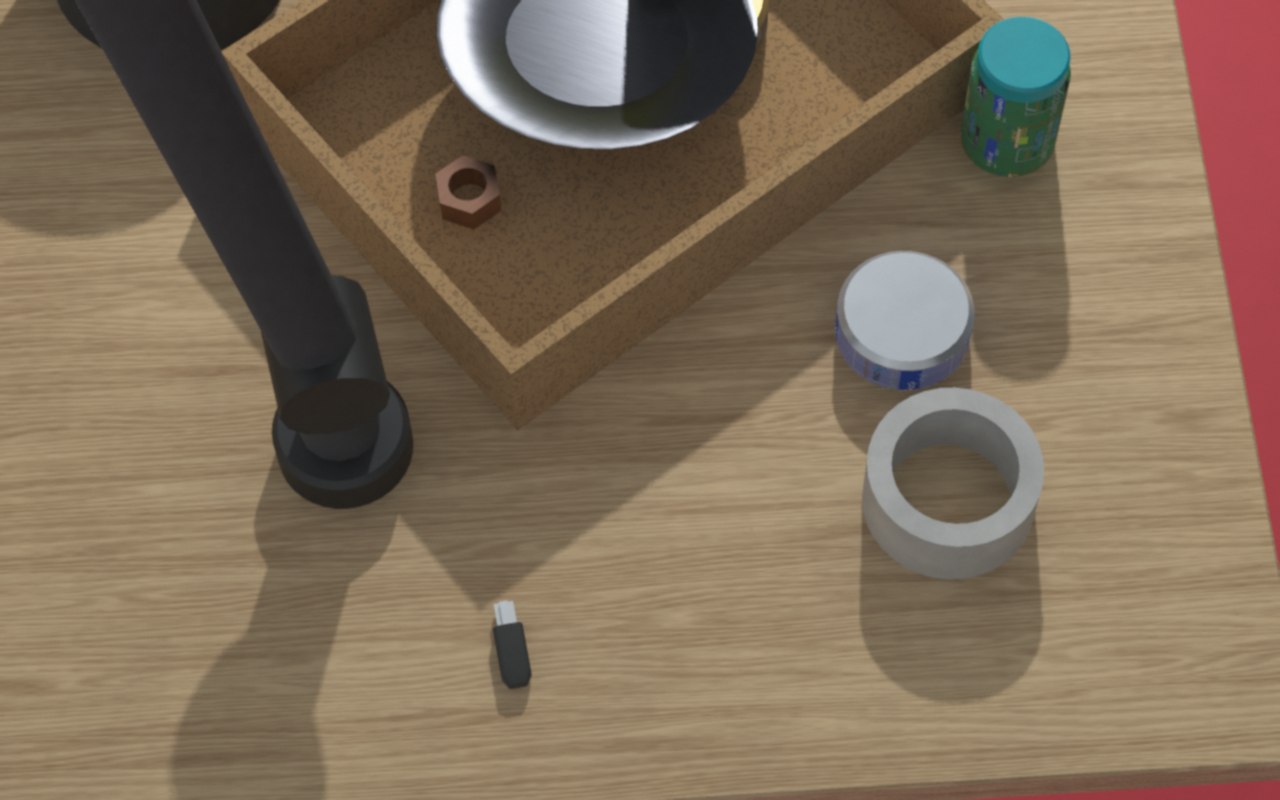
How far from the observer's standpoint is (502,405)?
167.6 centimetres

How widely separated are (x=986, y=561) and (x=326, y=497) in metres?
0.40

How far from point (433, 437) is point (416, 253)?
0.380 feet

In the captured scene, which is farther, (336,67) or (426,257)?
(336,67)

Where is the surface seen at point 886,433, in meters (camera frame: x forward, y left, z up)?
(1.625, -0.147, -0.020)

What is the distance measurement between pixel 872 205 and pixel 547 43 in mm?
234

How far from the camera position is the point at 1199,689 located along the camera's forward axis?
1.60 meters

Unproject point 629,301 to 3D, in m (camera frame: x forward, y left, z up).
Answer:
(1.654, 0.006, 0.060)

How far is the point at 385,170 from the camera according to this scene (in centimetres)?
176.8

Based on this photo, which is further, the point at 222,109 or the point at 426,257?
the point at 426,257

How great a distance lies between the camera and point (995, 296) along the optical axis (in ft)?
5.65

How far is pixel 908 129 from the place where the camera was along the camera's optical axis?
1.75 m

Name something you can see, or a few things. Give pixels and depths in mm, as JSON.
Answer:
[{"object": "can", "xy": [904, 320], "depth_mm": 1675}, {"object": "plug", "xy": [511, 647], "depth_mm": 1602}]

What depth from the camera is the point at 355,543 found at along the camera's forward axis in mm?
1648

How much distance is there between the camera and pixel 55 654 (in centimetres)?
161.7

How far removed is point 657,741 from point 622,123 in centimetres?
39.2

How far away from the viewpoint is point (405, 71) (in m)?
1.80

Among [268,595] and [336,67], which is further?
[336,67]
